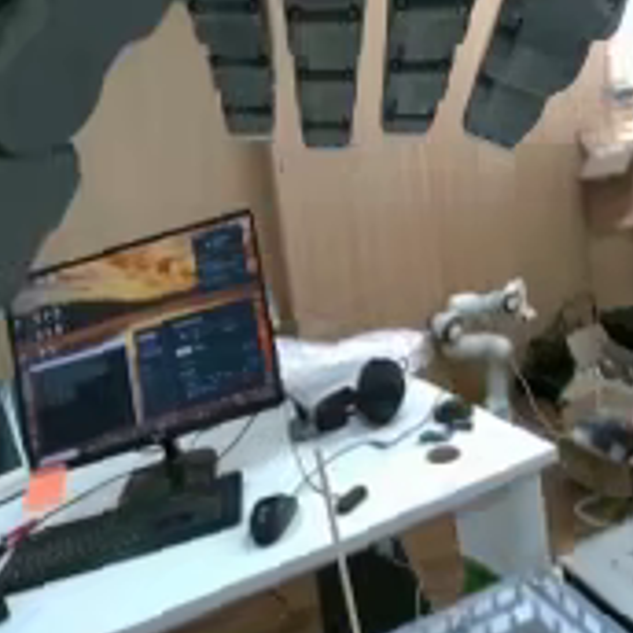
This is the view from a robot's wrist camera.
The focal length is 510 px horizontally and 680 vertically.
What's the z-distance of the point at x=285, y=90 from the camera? The point at x=285, y=90 sits about 2.469 meters away.
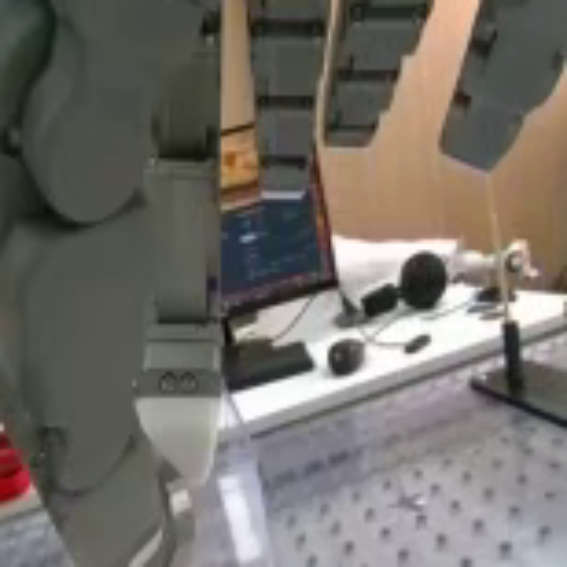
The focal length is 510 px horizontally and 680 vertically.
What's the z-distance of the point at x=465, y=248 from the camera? The point at x=465, y=248 sits about 2.895 meters away.
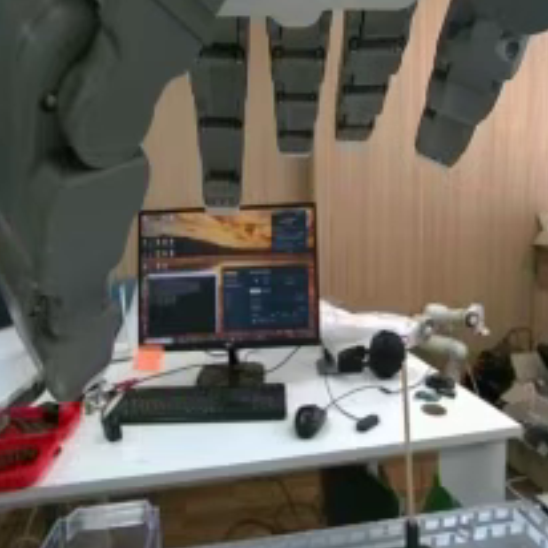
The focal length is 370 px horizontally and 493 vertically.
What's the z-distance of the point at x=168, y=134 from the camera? The point at x=168, y=134 sits about 2.509 meters away.
